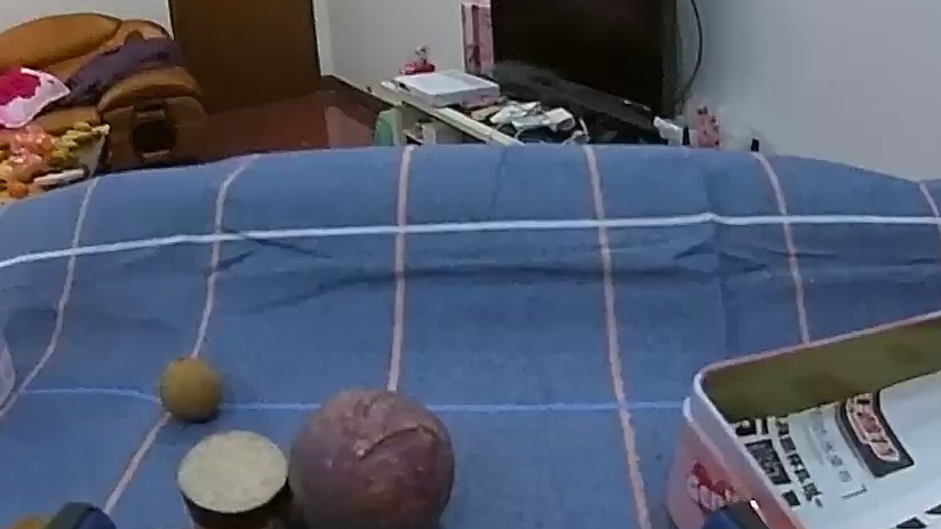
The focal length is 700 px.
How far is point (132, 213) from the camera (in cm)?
34.8
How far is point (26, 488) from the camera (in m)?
0.23
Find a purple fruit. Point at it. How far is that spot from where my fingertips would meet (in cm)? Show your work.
Where the fingertips would meet: pixel (404, 493), depth ≈ 13.1 cm
Purple fruit: pixel (371, 459), depth ≈ 18.2 cm
Ahead = object depth − fingertip depth = 18.2 − 13.1 = 5.1 cm
Right of the fingertips ≈ -0.9 cm
Down from the fingertips ≈ 0.4 cm
Distance = √(ahead² + right² + down²) = √(5.1² + (-0.9)² + 0.4²) = 5.2 cm
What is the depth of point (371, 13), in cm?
341.3
